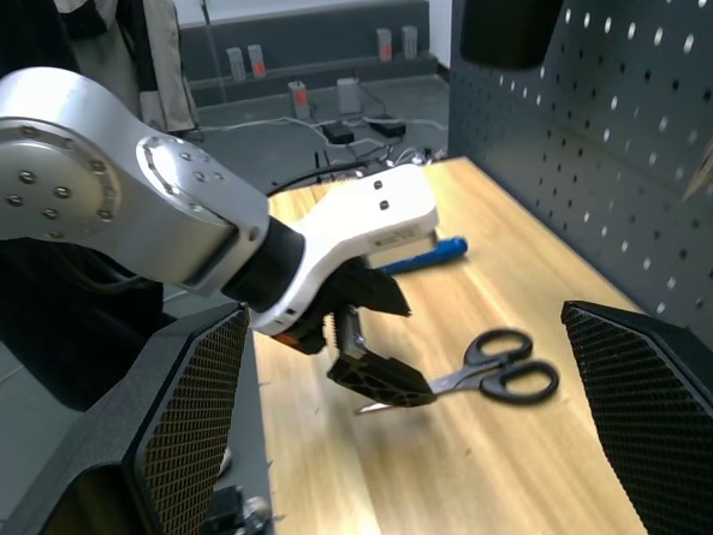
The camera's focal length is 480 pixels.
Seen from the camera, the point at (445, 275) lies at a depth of 16.4 inches.
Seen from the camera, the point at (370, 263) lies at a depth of 9.5 inches.
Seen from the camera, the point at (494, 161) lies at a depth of 22.1 inches.
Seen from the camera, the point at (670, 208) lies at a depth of 12.3 inches.
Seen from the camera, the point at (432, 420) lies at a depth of 11.7 inches.
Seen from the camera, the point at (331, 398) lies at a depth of 12.6 inches.
